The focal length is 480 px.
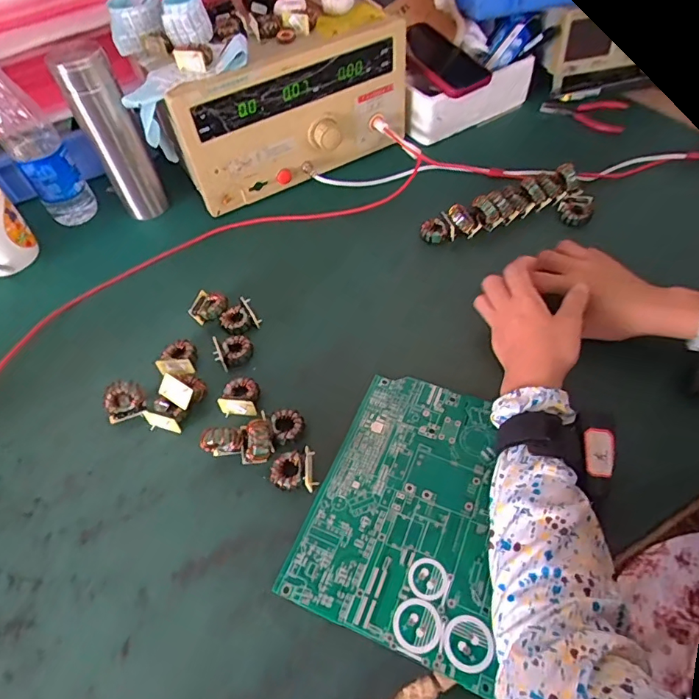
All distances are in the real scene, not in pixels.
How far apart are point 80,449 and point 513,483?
39.3cm

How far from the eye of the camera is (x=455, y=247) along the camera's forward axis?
0.578m

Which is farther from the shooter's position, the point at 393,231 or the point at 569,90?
the point at 569,90

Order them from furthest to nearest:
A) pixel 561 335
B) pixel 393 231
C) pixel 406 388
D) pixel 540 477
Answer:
pixel 393 231, pixel 406 388, pixel 561 335, pixel 540 477

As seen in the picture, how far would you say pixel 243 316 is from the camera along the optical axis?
0.527 m

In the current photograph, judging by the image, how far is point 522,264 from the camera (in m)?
0.451

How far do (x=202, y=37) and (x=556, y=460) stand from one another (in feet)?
2.002

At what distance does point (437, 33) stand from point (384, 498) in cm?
66.8

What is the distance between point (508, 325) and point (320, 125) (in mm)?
374

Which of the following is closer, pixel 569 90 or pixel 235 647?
pixel 235 647

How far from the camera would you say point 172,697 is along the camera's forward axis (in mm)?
337

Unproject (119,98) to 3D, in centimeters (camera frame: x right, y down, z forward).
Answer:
(-27.0, -29.5, 56.1)

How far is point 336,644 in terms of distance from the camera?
34.8cm

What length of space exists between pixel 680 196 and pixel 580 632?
1.605 feet

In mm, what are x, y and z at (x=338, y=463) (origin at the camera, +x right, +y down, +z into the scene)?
(-10, 103, 430)

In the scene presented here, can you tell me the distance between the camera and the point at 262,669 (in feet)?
1.129

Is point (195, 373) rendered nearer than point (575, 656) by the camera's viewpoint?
No

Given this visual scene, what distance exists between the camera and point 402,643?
0.345 metres

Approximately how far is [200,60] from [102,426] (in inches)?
16.47

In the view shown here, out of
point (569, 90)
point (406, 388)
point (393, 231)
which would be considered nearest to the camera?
point (406, 388)

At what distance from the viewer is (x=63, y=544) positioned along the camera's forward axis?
408mm

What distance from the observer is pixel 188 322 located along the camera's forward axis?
1.753 ft

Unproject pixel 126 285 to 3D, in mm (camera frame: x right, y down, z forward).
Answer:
(-257, -73, 550)
